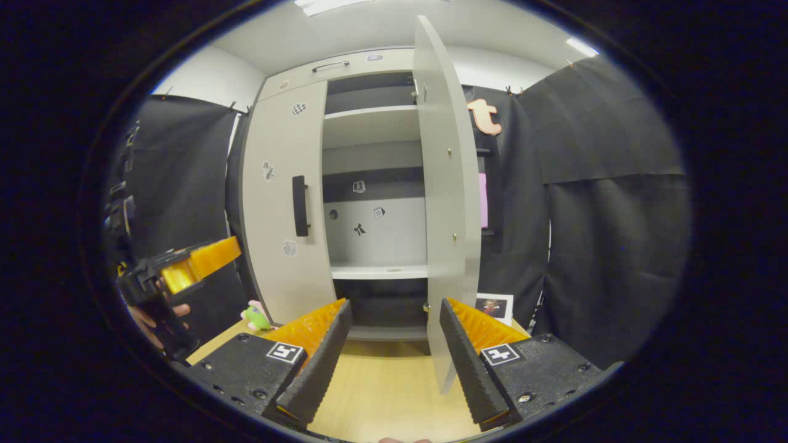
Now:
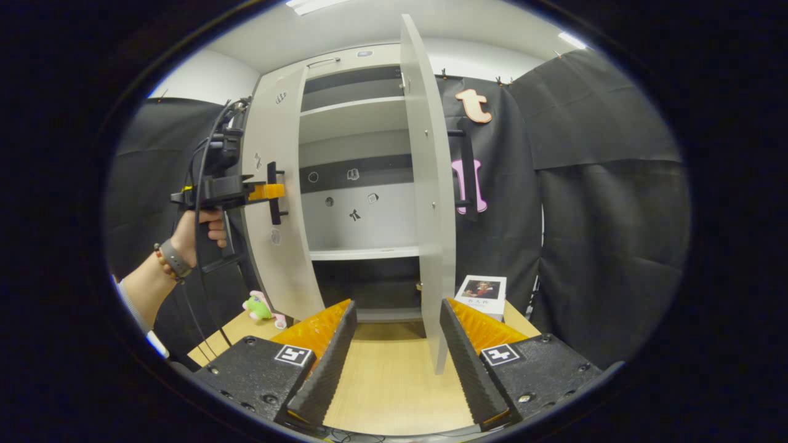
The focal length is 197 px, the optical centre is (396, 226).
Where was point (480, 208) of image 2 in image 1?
[486, 223]
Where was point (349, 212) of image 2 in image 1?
[354, 226]
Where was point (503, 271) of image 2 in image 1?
[509, 288]
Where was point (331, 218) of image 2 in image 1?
[334, 232]
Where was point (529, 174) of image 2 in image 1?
[538, 188]
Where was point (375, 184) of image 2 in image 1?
[382, 198]
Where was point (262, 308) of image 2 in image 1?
[261, 319]
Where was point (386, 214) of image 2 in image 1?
[392, 230]
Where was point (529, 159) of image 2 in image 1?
[539, 173]
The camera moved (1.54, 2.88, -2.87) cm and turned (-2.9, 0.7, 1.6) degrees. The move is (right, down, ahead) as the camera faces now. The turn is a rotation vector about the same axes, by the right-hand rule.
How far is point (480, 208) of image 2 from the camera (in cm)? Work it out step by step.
Match in image 1: (486, 223)
Lens distortion: small
Without the rotation = (486, 223) rotated by (2.9, -0.7, -1.6) degrees = (483, 211)
Parallax in x = 483 − 480 = 3 px, too small to triangulate
Estimated depth ≈ 92.1 cm
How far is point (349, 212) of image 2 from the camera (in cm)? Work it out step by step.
Match in image 1: (354, 226)
Lens distortion: small
Without the rotation = (354, 226) rotated by (2.9, -0.7, -1.6) degrees = (351, 217)
Parallax in y = 217 − 212 = 5 px, too small to triangulate
Estimated depth ≈ 69.9 cm
